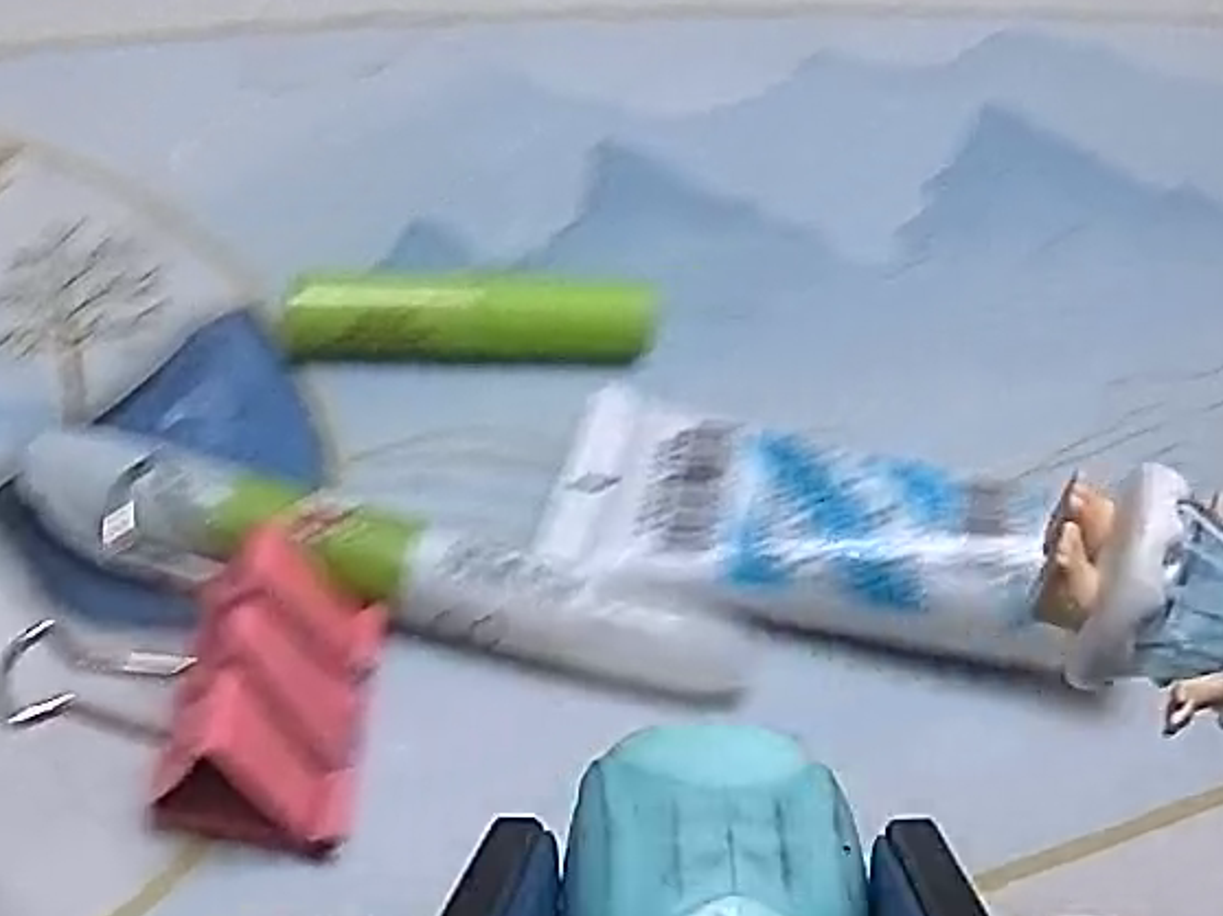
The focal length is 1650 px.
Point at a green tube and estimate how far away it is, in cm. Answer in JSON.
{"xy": [332, 318], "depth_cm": 34.8}
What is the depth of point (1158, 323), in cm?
44.7
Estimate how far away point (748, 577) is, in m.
0.322
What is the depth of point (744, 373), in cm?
38.7
